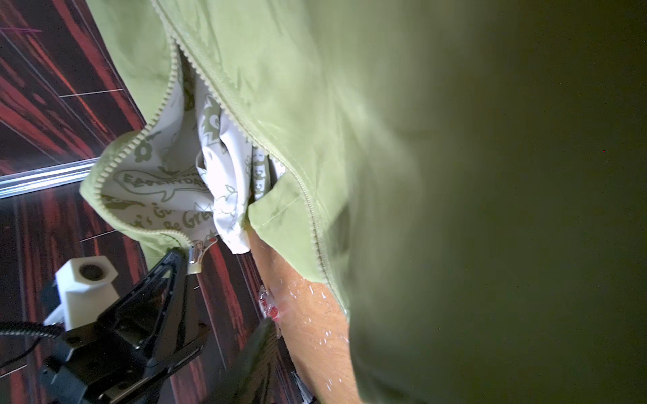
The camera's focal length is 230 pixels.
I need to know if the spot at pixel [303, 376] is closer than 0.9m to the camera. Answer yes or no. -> Yes.
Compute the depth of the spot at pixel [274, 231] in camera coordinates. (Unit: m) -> Approximately 0.159m.
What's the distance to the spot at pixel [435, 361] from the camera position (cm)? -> Approximately 6.6cm.
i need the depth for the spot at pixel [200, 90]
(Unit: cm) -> Approximately 16.9cm.
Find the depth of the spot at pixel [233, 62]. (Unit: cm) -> Approximately 10.2cm.
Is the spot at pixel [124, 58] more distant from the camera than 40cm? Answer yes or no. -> No.
